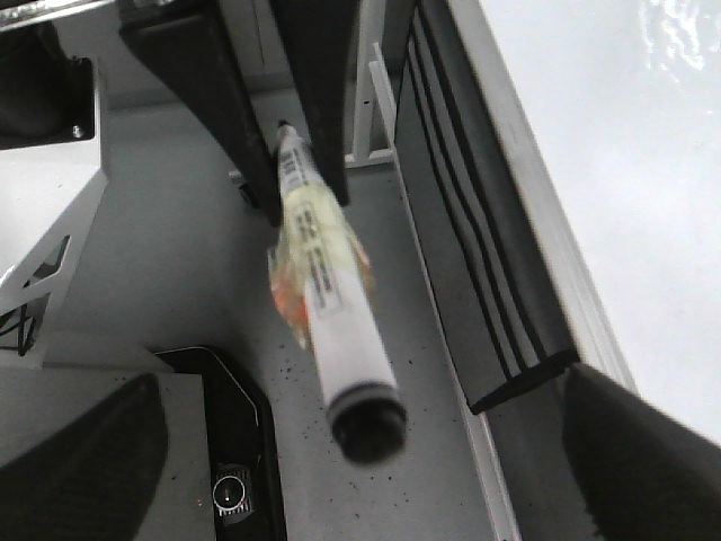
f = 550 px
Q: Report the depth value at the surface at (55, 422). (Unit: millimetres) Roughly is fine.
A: around 544 mm
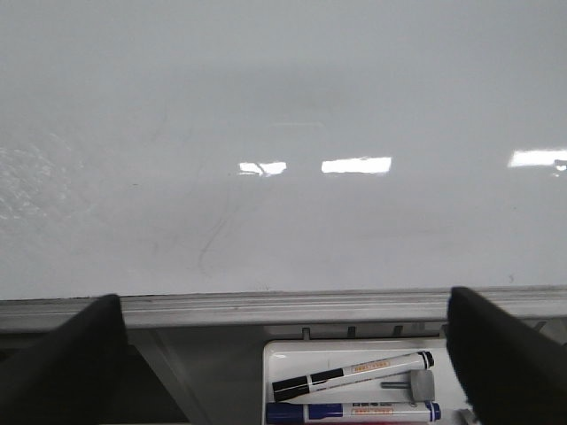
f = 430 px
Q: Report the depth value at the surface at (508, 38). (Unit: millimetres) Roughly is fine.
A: around 232 mm
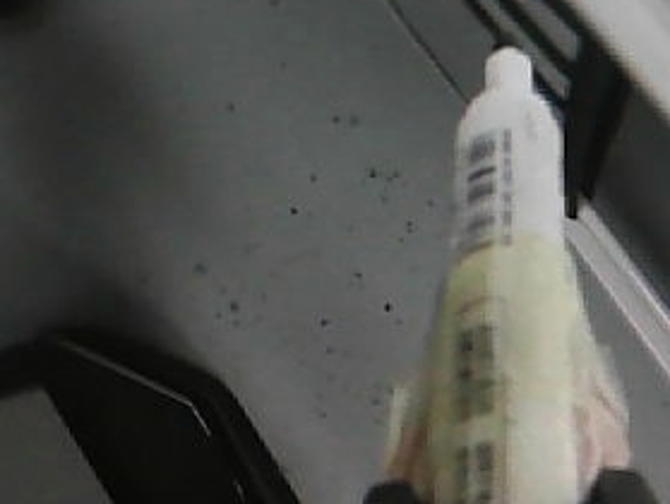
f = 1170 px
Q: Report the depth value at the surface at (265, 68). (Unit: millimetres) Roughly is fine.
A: around 1157 mm
